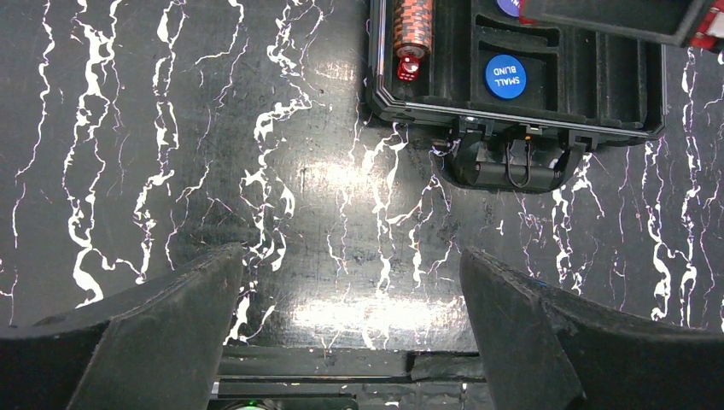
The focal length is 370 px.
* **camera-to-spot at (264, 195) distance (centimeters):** 35
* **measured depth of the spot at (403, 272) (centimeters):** 37
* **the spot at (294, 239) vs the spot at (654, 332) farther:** spot at (294, 239)
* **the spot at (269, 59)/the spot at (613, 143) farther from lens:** spot at (613, 143)
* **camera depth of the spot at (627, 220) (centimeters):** 43
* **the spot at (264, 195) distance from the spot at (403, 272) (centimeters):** 16
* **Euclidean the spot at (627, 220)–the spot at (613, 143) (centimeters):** 9
